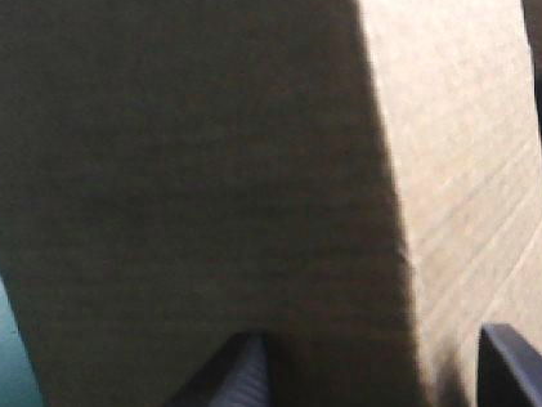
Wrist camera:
What planar nudge makes the fingers point straight at the brown box seen at column 229, row 132? (in m)
0.025 m left / 0.045 m up.

What is the projected distance from the fingertips to the brown box seen at column 229, row 132 along the approach direction? (in m)
Approx. 0.006 m.

